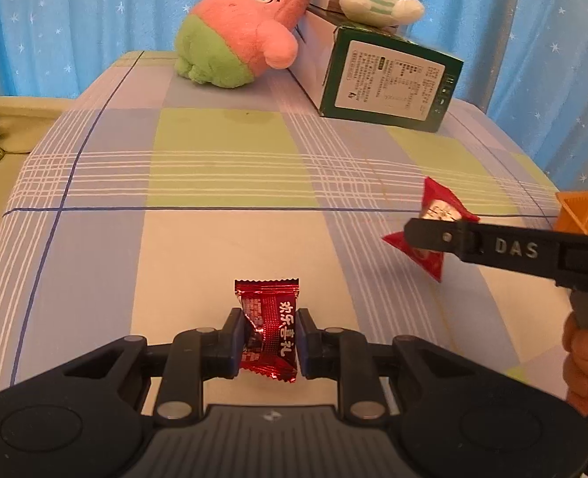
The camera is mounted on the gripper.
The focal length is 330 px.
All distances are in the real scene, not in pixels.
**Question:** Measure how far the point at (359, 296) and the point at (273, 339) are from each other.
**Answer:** 0.103 metres

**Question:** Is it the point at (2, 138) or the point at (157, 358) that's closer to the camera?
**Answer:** The point at (157, 358)

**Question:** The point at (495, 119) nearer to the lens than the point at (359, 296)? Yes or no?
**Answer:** No

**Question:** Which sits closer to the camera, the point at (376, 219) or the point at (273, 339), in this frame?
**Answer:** The point at (273, 339)

